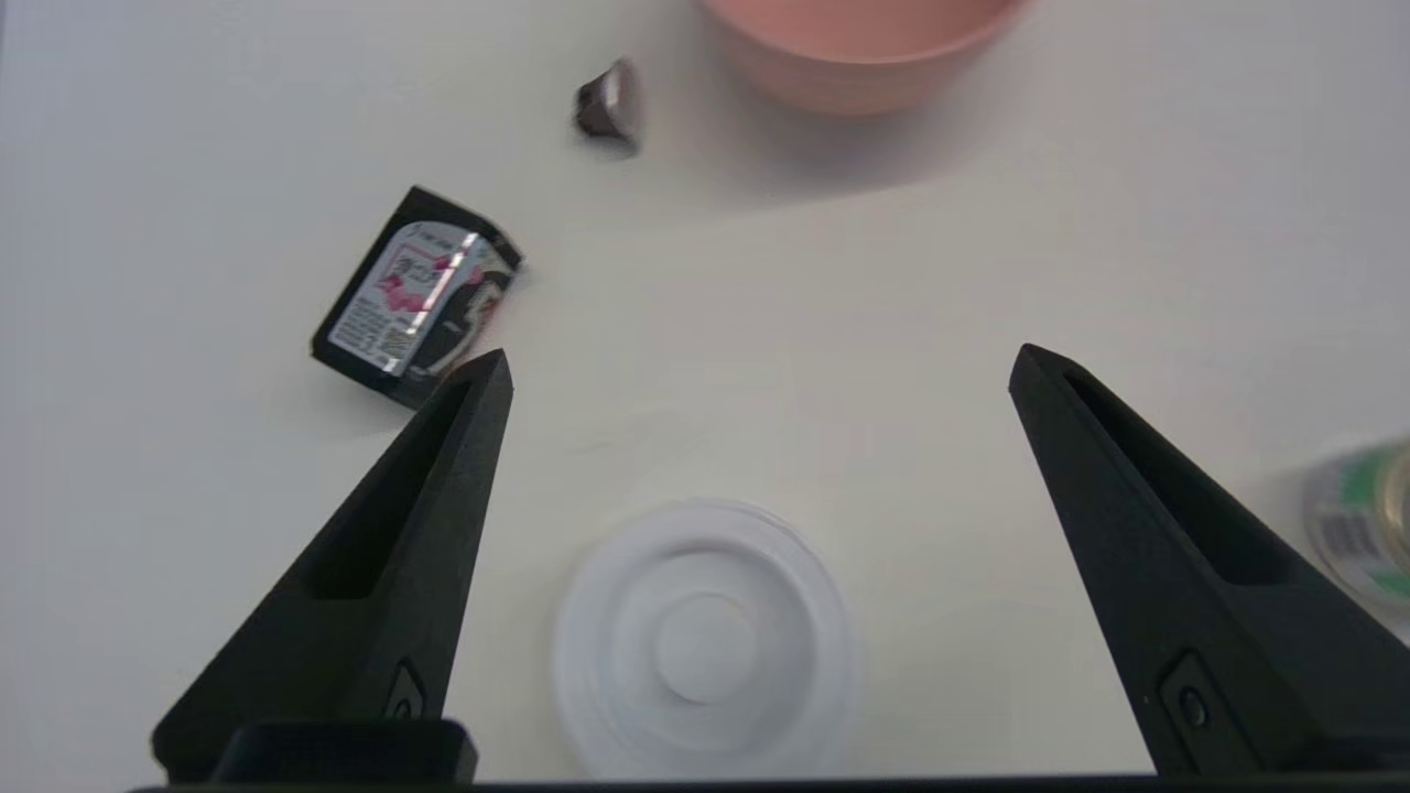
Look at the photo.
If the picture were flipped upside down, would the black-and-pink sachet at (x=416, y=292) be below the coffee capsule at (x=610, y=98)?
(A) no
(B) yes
(A)
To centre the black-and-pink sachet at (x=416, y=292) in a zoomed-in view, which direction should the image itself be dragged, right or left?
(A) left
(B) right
(B)
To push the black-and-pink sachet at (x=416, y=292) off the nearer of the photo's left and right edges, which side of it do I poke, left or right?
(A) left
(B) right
(B)
